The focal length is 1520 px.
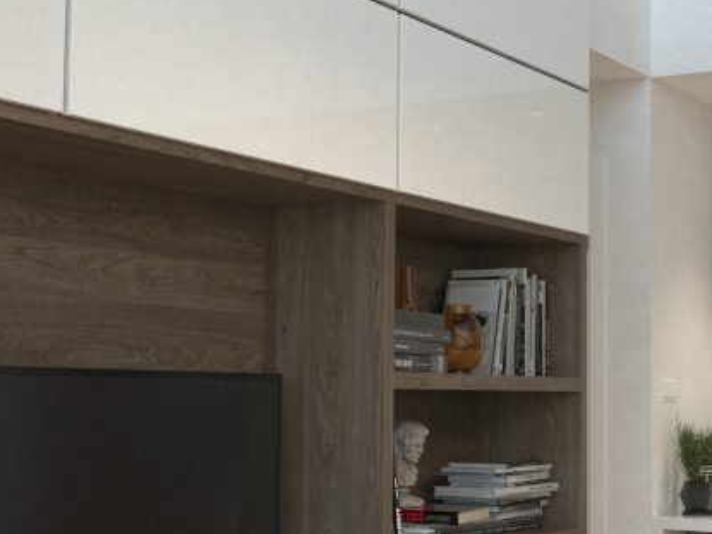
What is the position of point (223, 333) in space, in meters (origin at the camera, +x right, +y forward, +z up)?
(-0.28, 3.23, -0.14)

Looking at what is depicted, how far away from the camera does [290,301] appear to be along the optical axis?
131 inches

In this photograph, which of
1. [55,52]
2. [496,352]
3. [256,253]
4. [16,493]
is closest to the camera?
[55,52]

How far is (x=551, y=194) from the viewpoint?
12.6ft

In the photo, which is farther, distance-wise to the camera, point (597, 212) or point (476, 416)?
point (597, 212)

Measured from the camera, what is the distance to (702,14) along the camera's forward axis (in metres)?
5.31

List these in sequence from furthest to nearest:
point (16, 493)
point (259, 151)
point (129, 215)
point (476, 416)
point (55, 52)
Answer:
point (476, 416) → point (129, 215) → point (259, 151) → point (16, 493) → point (55, 52)

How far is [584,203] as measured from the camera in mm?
4025

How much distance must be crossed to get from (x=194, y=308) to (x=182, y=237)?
0.49 feet

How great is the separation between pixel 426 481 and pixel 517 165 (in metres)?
0.86

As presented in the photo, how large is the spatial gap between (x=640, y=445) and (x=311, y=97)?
2.77m

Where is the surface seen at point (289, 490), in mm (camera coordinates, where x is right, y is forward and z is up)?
(-143, 3282, -480)

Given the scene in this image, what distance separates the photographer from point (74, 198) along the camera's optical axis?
2.86 m

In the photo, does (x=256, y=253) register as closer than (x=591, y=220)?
Yes

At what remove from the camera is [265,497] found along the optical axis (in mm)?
3106

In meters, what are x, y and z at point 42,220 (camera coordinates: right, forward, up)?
(-0.57, 2.79, 0.08)

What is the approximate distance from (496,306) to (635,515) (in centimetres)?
176

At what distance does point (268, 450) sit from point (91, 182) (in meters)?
0.66

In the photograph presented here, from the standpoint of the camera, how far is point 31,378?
2.56 meters

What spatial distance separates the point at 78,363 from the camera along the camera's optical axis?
9.36ft

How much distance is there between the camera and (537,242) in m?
4.04

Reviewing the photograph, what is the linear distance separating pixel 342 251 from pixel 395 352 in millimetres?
253
